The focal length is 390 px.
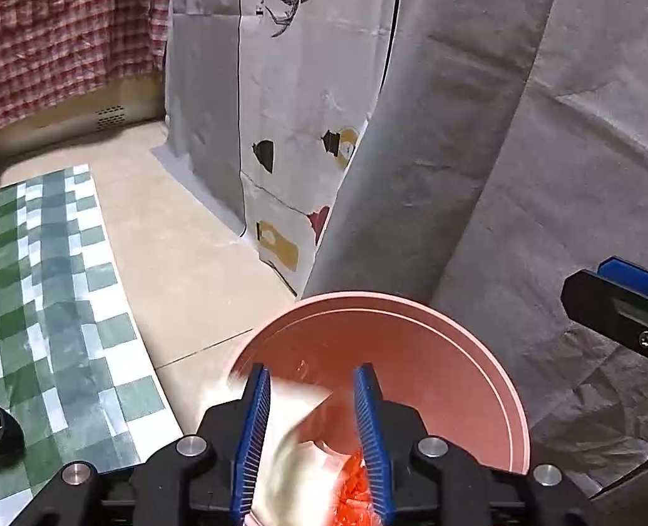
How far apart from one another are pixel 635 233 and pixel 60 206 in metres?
0.510

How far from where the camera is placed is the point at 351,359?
0.385 meters

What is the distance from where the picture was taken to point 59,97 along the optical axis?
2.776 ft

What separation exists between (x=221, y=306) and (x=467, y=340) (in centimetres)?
46.3

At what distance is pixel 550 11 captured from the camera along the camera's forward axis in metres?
0.225

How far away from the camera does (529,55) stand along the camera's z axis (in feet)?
0.844

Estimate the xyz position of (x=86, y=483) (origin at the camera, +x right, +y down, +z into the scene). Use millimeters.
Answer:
(-49, 45, 58)

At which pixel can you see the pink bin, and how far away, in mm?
(476,346), 326 mm

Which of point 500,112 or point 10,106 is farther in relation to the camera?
point 10,106

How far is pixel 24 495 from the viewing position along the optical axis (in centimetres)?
13.8

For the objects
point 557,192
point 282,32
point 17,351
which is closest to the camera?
point 17,351

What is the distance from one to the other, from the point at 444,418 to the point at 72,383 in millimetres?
342

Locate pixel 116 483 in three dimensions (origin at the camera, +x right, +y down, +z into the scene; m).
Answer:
(-0.046, 0.048, 0.066)

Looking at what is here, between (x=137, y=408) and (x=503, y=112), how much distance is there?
1.183ft

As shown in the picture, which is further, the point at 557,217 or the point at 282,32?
the point at 282,32

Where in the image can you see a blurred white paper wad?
[295,471]

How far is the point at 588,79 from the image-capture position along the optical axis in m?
0.221

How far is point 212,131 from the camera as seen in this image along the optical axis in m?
0.773

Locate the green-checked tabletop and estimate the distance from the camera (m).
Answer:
(0, 271), 0.249 m

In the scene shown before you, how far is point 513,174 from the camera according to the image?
30.9cm
